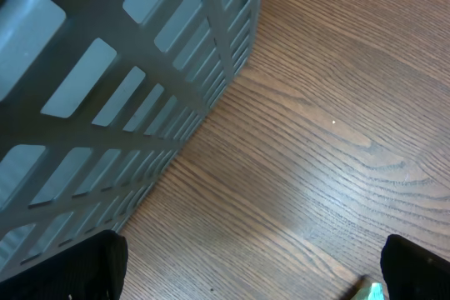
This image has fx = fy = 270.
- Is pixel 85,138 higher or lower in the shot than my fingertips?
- Higher
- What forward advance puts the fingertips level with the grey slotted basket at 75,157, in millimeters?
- 31mm
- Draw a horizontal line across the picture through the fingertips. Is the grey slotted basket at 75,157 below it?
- No
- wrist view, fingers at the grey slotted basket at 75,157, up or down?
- Up
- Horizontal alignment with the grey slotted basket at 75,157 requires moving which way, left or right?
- Left
